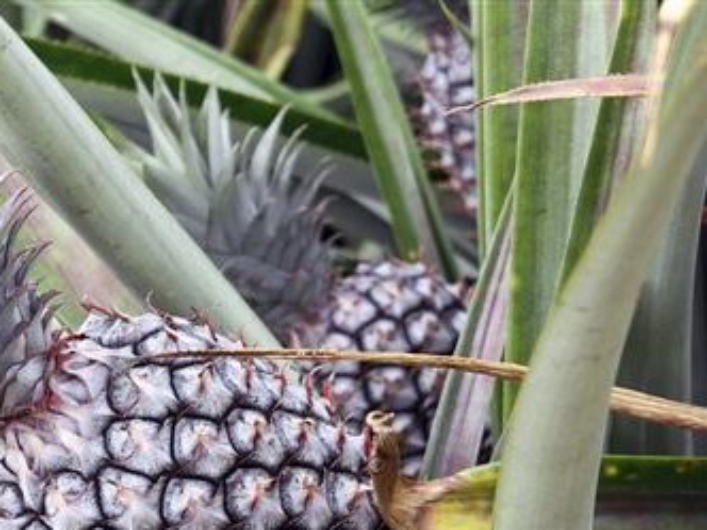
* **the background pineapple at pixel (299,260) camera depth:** 93.7 centimeters
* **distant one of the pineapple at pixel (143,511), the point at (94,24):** the point at (94,24)
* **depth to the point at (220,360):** 72.4 centimeters
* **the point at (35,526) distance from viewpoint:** 70.6 centimeters
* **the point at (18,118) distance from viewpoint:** 77.3 centimeters
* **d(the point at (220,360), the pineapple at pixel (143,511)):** 5.7 centimeters
